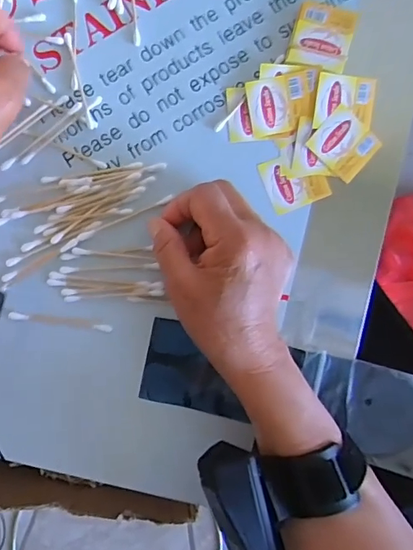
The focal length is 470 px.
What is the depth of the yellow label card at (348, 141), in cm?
33.4
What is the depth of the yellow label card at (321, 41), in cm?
32.9
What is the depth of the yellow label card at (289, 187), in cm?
33.6
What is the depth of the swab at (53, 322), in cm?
33.2
